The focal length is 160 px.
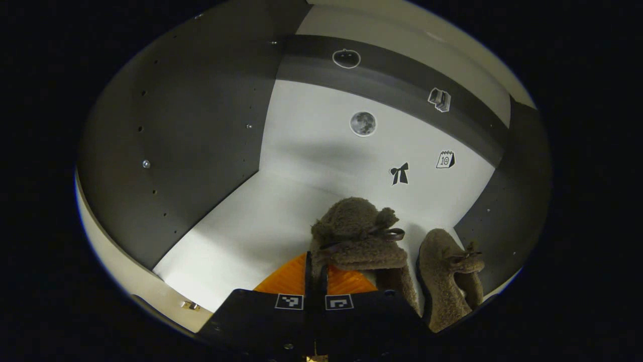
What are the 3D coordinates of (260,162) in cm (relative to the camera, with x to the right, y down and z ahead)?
(-11.8, -4.9, 29.7)

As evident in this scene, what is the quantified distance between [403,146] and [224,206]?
299 millimetres

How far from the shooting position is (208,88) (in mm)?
95

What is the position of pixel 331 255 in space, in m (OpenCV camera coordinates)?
(0.008, 0.059, 0.106)

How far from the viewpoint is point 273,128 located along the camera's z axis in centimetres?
25.5

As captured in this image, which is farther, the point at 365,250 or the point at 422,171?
the point at 422,171

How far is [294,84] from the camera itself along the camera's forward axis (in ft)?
0.664

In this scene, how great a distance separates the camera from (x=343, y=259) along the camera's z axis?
9.9 cm

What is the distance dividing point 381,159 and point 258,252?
0.786ft

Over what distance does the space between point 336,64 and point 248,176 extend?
0.258 m

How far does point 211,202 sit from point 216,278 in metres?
0.113

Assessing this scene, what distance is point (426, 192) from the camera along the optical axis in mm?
270

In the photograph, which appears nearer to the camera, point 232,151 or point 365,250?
point 365,250

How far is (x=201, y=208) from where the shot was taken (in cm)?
15.8

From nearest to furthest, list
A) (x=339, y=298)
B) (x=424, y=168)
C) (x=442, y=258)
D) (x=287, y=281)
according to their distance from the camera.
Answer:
(x=339, y=298), (x=287, y=281), (x=442, y=258), (x=424, y=168)

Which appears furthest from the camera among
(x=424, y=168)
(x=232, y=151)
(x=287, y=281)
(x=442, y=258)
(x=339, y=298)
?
(x=424, y=168)

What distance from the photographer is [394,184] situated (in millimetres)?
276

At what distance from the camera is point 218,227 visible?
172 millimetres

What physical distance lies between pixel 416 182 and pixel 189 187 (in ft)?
1.133

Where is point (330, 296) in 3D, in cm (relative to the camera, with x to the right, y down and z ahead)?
(0.5, 6.6, 6.3)

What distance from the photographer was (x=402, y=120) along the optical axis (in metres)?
0.207

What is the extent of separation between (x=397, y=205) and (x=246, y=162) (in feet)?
0.984

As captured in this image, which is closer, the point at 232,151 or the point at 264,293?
the point at 264,293
